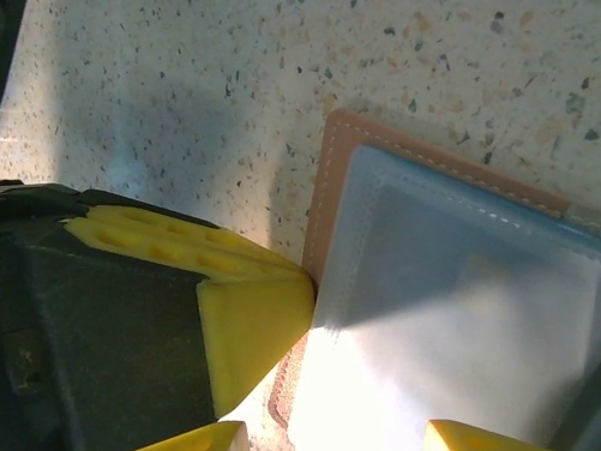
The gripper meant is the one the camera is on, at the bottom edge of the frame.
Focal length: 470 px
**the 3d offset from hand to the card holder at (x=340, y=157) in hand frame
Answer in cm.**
right: 0.1 centimeters; up: 4.5 centimeters; forward: 5.2 centimeters

